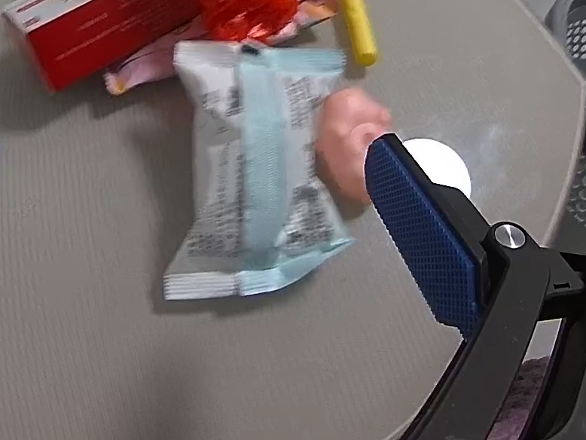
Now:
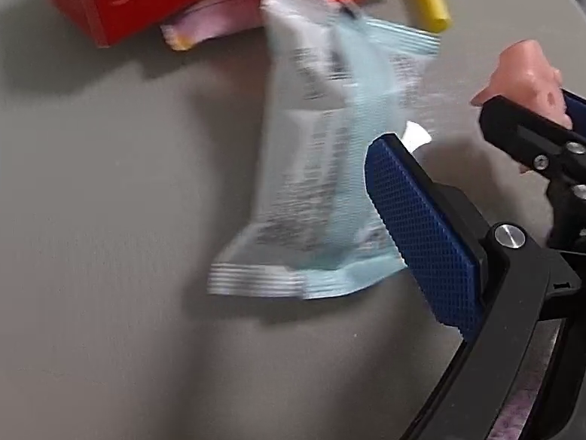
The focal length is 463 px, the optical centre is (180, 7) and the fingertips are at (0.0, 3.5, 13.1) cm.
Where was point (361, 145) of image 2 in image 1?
[257, 167]
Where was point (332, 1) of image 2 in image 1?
[239, 48]
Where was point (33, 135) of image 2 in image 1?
[6, 167]
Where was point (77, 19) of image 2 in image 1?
[34, 71]
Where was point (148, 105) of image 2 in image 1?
[95, 140]
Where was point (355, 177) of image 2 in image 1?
[258, 193]
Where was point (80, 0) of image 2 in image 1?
[30, 57]
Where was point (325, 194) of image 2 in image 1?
[235, 210]
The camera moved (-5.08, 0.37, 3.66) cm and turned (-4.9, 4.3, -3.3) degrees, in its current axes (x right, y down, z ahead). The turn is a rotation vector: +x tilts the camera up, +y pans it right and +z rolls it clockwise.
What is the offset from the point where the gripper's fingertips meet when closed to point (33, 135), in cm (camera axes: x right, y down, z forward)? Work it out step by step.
Same point in image 1: (6, 167)
Lens distortion: too large to triangulate
Depth by eye ≈ 17.2 cm
Right of the camera ≈ -5.8 cm
Down from the camera ≈ 5.1 cm
From the fingertips = (right, down, depth) - fingertips = (-5.8, 5.1, 17.2) - (0.0, 3.5, 13.1) = (-5.8, 1.6, 4.1) cm
If I closed now, would that point be between the fingertips? no
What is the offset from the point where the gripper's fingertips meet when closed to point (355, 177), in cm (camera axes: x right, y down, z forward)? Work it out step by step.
Same point in image 1: (258, 193)
Lens distortion: too large to triangulate
Depth by eye ≈ 13.3 cm
Right of the camera ≈ 5.6 cm
Down from the camera ≈ 5.4 cm
From the fingertips = (right, down, depth) - fingertips = (5.6, 5.4, 13.3) - (0.0, 3.5, 13.1) = (5.6, 1.9, 0.2) cm
If I closed now, would that point be between the fingertips? no
